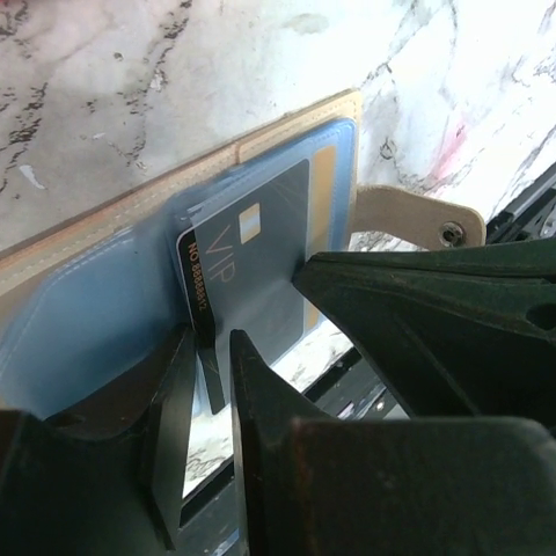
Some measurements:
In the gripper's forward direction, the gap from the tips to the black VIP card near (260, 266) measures 2.0 cm.
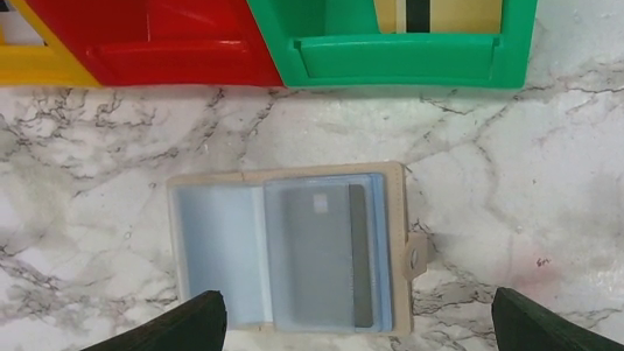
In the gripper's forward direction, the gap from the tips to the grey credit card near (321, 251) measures 9.2 cm.
